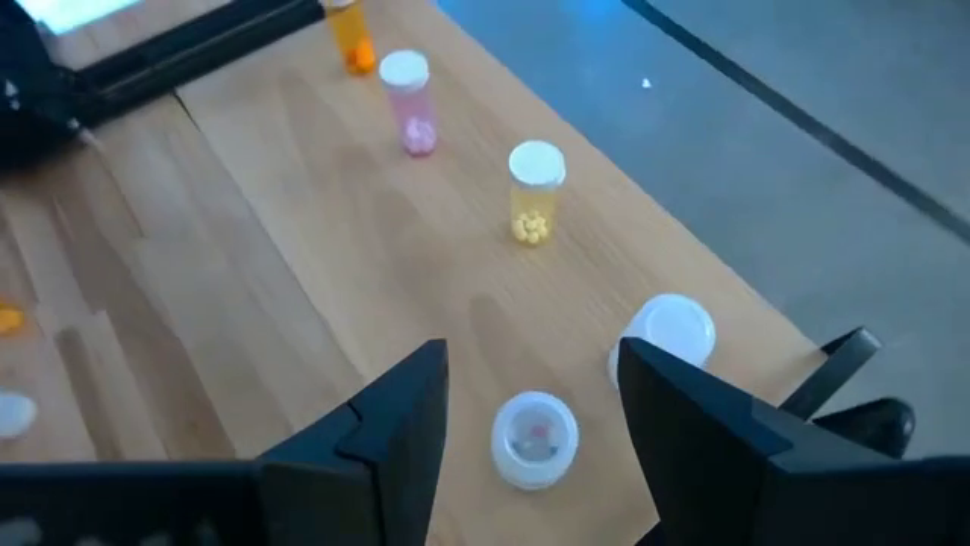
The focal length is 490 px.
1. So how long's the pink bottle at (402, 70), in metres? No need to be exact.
Roughly 0.06m
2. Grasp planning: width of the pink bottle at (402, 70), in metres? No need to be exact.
Roughly 0.02m
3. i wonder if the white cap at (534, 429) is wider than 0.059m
No
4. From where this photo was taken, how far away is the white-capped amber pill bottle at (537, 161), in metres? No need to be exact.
Roughly 0.23m
